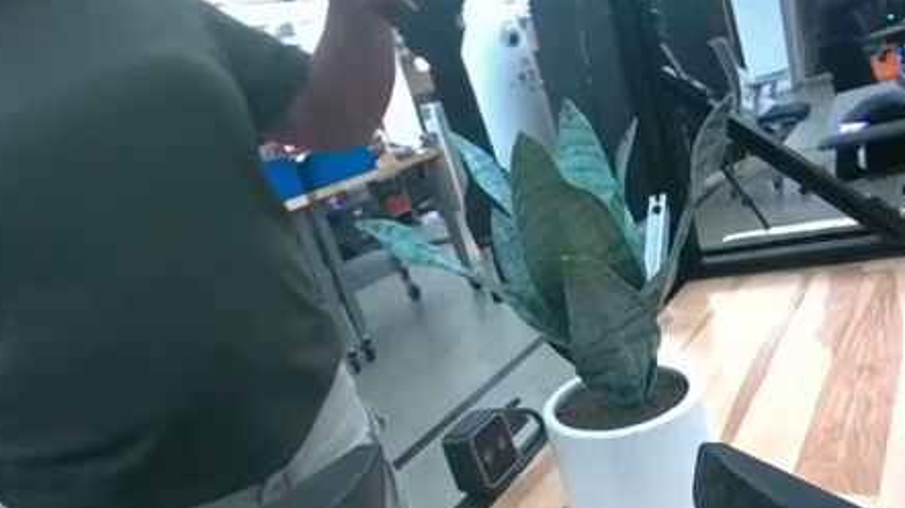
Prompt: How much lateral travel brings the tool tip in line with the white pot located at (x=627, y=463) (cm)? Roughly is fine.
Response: 7 cm right.

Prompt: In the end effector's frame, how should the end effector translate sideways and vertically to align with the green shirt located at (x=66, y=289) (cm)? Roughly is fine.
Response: 27 cm left, 5 cm down.

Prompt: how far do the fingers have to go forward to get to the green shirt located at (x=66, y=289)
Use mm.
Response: 304 mm.

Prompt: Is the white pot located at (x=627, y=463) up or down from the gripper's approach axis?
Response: Down.

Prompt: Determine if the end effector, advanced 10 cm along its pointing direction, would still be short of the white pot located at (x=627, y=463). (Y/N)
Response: Y

